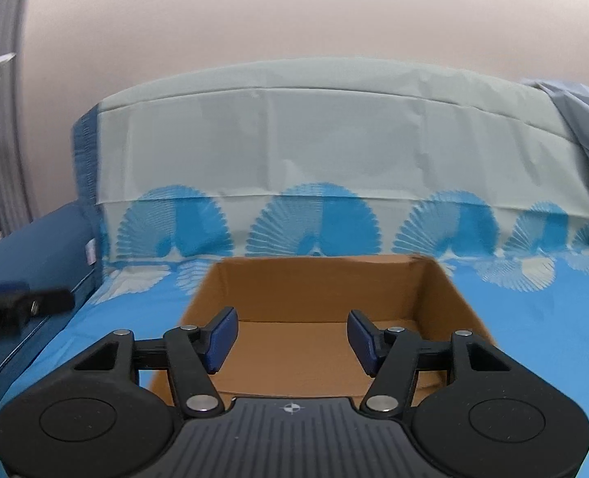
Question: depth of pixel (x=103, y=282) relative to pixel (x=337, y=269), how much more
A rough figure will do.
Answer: 0.22 meters.

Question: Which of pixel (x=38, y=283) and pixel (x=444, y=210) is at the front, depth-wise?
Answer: Pixel (x=38, y=283).

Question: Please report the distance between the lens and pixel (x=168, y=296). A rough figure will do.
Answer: 0.53 meters.

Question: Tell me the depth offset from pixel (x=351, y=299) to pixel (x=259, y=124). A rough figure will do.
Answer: 0.17 meters.

